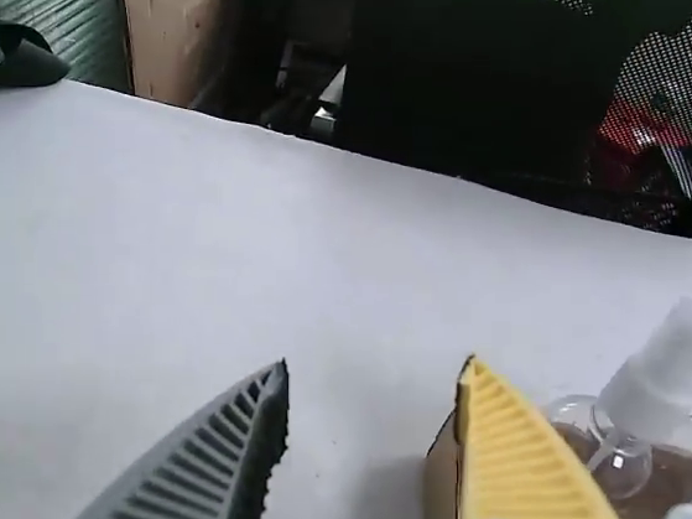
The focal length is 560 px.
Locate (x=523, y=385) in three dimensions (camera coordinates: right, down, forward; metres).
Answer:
(0.100, 0.071, 0.318)

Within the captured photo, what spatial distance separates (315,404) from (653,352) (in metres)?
0.162

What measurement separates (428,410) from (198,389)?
0.119m

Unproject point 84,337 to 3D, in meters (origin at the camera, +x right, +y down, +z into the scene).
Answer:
(-0.133, 0.040, 0.282)

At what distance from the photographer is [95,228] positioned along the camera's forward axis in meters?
0.336

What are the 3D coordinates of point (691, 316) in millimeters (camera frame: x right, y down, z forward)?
(100, 16, 164)

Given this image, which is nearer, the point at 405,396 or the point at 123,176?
the point at 405,396

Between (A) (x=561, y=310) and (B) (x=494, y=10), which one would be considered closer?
(A) (x=561, y=310)

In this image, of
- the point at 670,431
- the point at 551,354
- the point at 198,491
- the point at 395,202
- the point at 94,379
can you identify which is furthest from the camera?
the point at 395,202

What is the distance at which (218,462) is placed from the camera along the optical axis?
3.60 inches

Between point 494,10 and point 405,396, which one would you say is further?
point 494,10

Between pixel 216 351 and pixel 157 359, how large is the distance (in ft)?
0.096

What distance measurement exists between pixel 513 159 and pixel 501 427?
52.5cm

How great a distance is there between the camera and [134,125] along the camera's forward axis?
0.416 m

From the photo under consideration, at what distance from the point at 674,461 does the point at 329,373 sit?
159 mm

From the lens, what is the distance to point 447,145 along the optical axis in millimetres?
592

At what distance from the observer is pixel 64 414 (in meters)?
0.253

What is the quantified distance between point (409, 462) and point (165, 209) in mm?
215

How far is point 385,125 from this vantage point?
1.955 feet

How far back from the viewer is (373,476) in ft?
0.860

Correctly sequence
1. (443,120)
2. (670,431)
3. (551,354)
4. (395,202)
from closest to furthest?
1. (670,431)
2. (551,354)
3. (395,202)
4. (443,120)

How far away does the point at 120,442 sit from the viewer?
0.249 meters

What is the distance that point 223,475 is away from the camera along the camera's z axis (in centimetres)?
8.9
